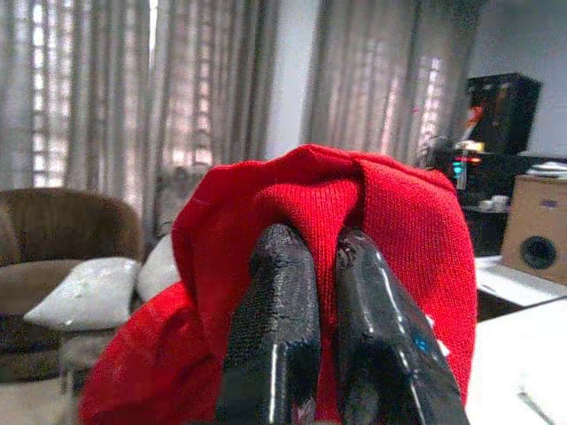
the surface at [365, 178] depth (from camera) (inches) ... 4
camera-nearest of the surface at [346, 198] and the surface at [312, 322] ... surface at [312, 322]
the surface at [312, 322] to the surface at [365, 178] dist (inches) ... 2
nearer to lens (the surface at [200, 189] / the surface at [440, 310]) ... surface at [440, 310]
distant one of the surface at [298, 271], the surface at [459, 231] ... surface at [459, 231]
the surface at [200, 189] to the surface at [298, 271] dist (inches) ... 3
